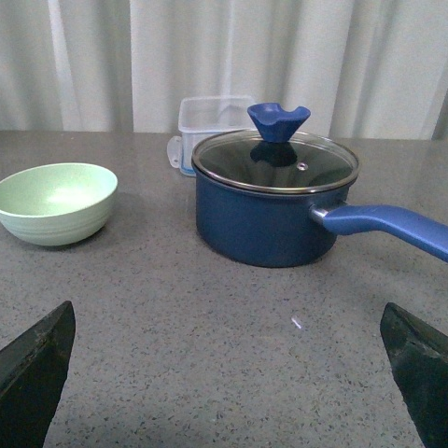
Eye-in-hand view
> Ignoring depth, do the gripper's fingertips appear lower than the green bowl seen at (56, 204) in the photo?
yes
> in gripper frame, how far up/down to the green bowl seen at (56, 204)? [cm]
down by 12.8
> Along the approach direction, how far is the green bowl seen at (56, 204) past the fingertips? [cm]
32.2
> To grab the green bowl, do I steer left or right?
left
